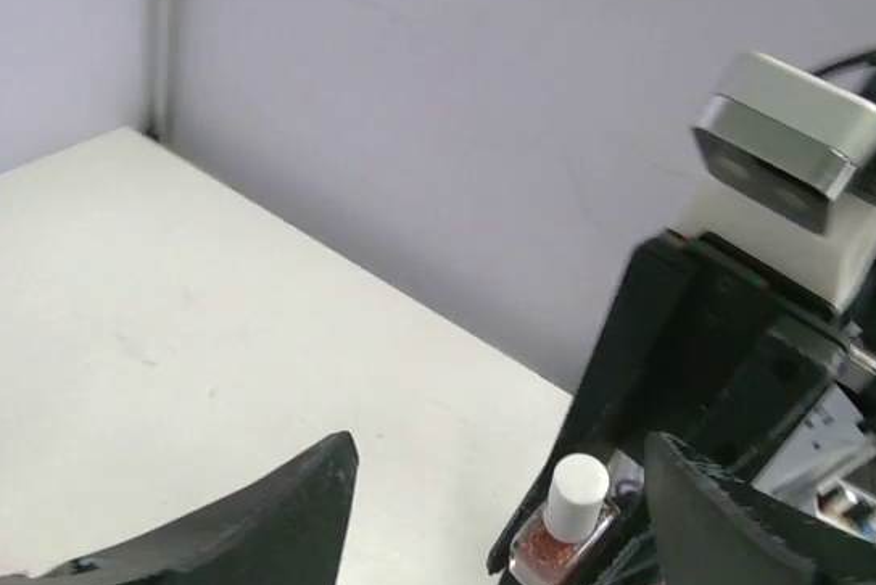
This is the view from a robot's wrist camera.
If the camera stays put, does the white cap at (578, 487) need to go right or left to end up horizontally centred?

left

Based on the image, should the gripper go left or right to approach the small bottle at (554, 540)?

right

